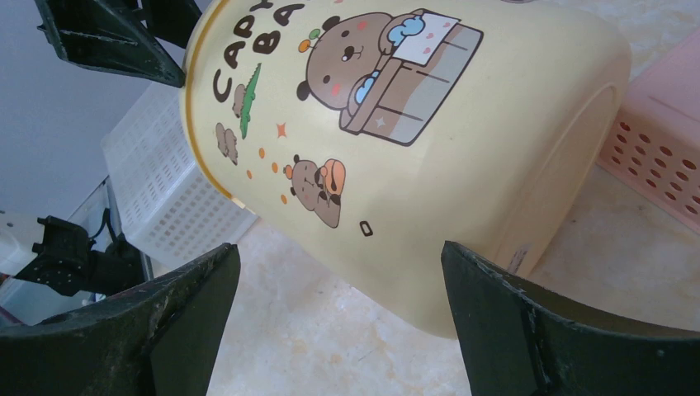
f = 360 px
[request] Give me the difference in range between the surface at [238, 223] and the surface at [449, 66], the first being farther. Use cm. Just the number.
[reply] 33.4
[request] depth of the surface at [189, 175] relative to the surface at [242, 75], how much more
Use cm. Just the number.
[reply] 22.0
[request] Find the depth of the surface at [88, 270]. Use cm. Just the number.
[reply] 51.0
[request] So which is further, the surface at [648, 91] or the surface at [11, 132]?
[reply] surface at [11, 132]
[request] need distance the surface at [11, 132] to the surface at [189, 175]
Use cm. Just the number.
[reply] 46.9
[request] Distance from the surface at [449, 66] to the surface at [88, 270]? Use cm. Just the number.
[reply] 57.3
